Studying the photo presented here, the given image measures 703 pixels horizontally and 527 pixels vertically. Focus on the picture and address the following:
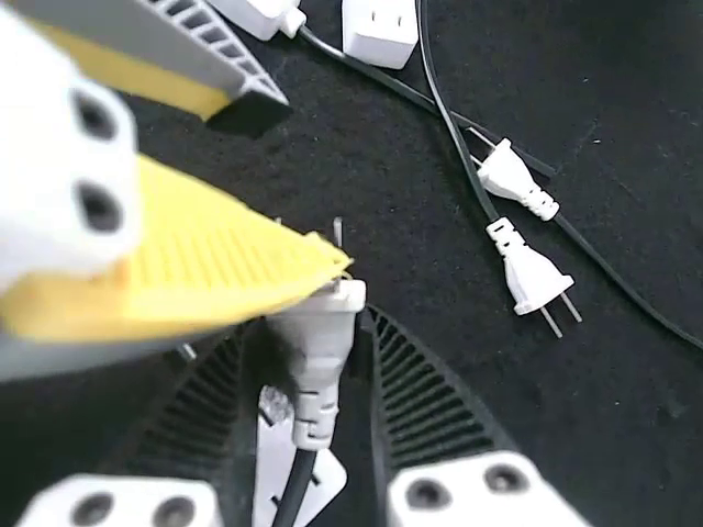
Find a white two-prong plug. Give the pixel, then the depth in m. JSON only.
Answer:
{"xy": [319, 342], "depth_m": 0.109}

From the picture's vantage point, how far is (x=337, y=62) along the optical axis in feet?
0.72

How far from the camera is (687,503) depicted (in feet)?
0.65

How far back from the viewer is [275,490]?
143 millimetres

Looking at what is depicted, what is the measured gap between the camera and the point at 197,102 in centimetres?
10.2

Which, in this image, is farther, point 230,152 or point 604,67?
point 604,67

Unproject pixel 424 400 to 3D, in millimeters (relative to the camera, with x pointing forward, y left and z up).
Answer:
(93, -15, -27)

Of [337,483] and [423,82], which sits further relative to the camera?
[423,82]

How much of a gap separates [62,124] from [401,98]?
7.72 inches

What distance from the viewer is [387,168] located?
0.21m

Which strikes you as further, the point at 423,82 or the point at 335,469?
the point at 423,82

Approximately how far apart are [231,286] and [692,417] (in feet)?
0.74

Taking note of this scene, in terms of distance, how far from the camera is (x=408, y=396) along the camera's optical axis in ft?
0.31

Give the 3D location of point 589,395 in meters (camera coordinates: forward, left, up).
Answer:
(0.201, -0.098, -0.056)

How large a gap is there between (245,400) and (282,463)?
57 millimetres

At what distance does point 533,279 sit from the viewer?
7.79 inches

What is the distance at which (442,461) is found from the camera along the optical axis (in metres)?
0.08

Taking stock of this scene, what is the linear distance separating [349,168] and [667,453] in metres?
0.17
